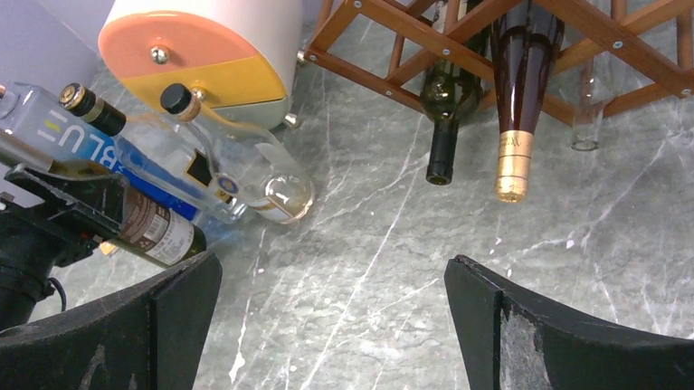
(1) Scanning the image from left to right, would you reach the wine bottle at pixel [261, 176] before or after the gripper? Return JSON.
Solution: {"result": "before"}
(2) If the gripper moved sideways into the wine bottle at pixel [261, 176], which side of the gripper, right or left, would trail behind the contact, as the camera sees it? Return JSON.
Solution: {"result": "right"}
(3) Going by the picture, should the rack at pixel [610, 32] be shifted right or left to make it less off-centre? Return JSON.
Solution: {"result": "left"}
